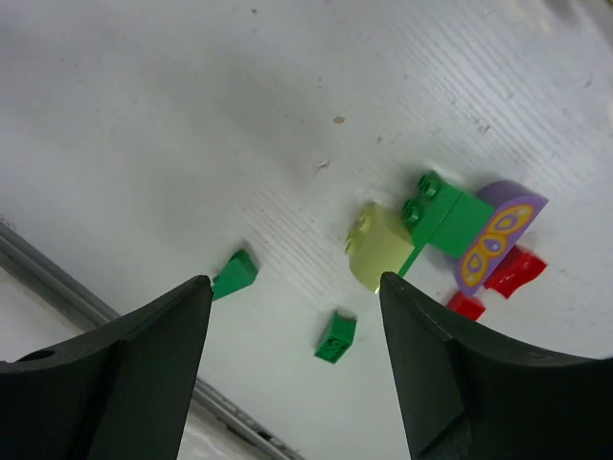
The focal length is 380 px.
(1) Which direction, left or right as seen in the image, should the green brick at (337, 337) be nudged to get it farther from the red lego at (520, 267)?
Options: left | right
Solution: left
(2) If you crop this photo a little at a time from the top edge, which of the green brick at (337, 337) or the pale yellow-green lego at (379, 241) gets cut off first?
Options: the green brick | the pale yellow-green lego
Solution: the pale yellow-green lego
(3) Relative to the pale yellow-green lego at (379, 241), is a leftward gripper move in the camera view a move toward or away from it?
Options: away from | toward
Solution: away from
(4) For a person standing where the camera is and facing the same way, which hand, right or left, is nearer to the red lego at (520, 267)?
Options: left | right
Solution: right
(5) Would turning the camera right swing it away from or toward the purple lego at (518, 205)?
Options: away from | toward
Solution: toward
(6) If I poke the left side of the pale yellow-green lego at (379, 241), as seen in the image, does it move closer to the purple lego at (518, 205)?
Options: yes | no
Solution: yes
